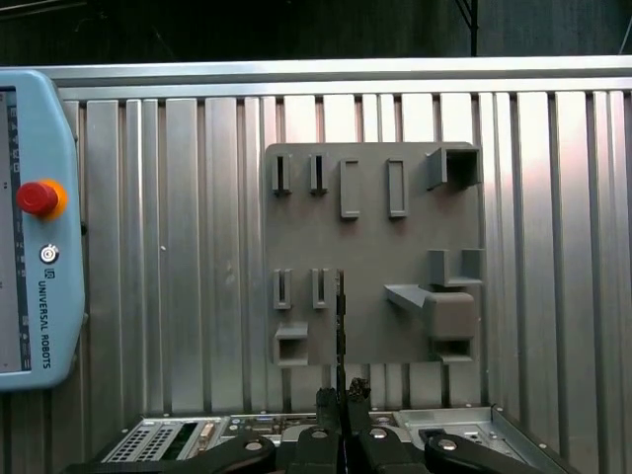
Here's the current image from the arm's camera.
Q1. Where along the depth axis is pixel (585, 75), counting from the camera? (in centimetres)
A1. Roughly 39.8 centimetres.

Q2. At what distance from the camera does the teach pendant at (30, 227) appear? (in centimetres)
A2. Roughly 35.1 centimetres.

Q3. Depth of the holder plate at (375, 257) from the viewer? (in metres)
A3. Roughly 0.384 metres.

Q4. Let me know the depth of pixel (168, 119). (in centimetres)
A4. Roughly 39.0 centimetres.

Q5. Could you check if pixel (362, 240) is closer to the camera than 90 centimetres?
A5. Yes.

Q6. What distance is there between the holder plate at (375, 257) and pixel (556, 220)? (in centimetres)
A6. Roughly 19.0 centimetres.

